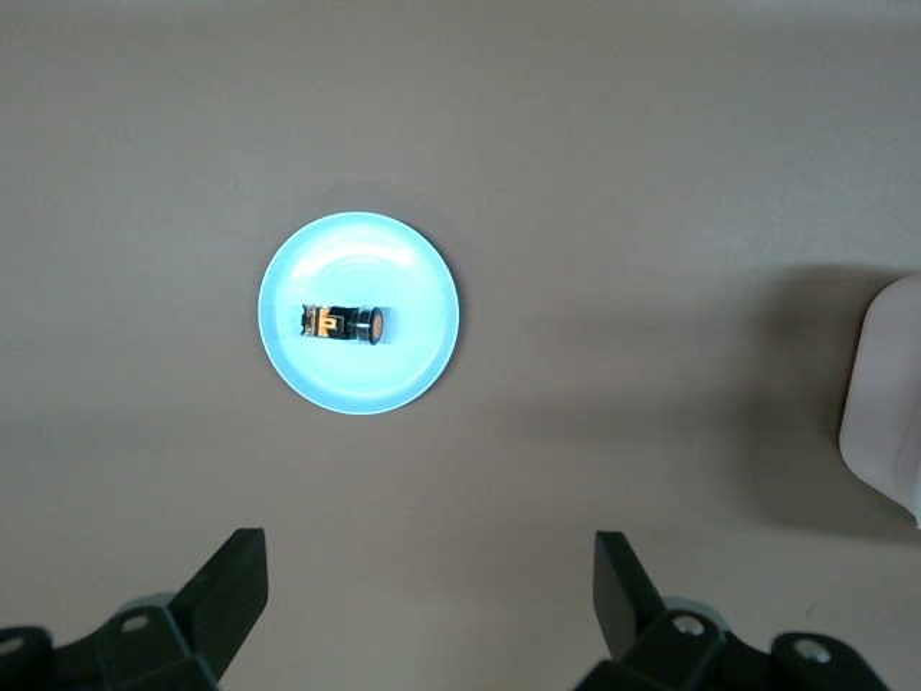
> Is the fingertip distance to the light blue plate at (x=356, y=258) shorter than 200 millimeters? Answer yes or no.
No
